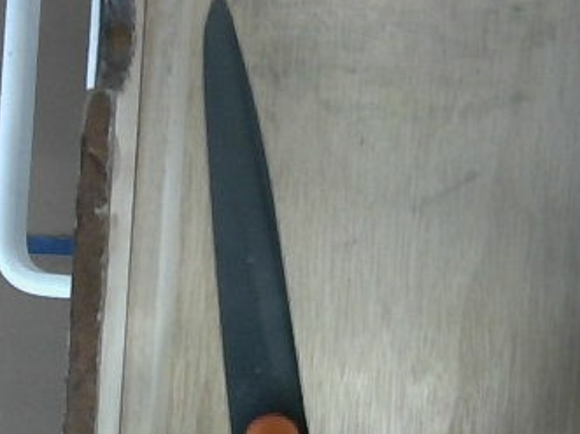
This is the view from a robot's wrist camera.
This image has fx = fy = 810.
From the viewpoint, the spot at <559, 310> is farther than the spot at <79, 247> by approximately 6.6 centimeters.
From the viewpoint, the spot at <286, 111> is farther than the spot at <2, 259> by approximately 4.0 centimeters.
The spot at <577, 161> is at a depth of 29.5 centimeters.
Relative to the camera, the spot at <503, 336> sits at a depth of 29.2 centimeters.
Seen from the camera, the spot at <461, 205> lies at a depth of 29.3 centimeters.
